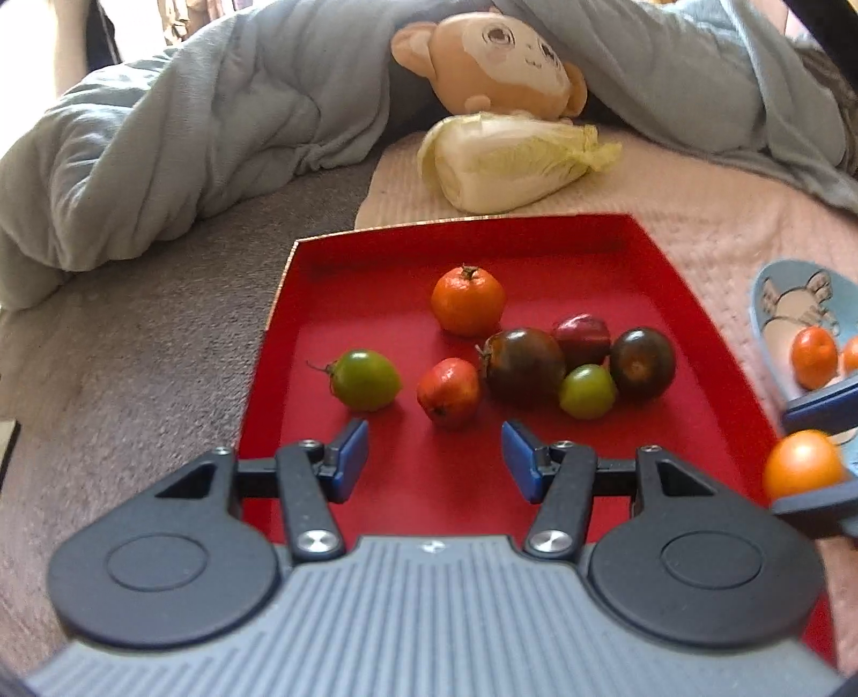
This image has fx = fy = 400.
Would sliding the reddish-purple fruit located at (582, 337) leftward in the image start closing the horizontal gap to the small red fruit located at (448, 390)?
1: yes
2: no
1
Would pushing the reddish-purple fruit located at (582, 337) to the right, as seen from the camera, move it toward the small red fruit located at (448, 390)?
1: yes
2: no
2
